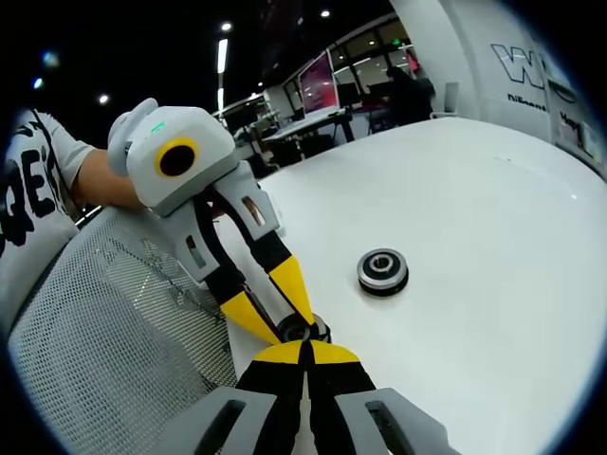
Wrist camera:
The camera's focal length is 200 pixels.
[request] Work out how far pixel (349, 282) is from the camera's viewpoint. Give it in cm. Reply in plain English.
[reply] The camera sees pixel (349, 282) at a depth of 17.6 centimeters.
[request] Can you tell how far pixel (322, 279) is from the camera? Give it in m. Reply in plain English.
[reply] The distance from the camera to pixel (322, 279) is 0.189 meters.
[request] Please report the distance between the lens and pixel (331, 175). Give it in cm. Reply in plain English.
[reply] The camera is separated from pixel (331, 175) by 38.7 centimeters.
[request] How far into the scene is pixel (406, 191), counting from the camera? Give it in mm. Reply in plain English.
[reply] From the viewpoint of this photo, pixel (406, 191) is 257 millimeters away.
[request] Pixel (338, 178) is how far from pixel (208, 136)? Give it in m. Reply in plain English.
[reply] Going straight from pixel (208, 136) to pixel (338, 178) covers 0.296 meters.
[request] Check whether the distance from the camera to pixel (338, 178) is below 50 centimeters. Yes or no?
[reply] yes
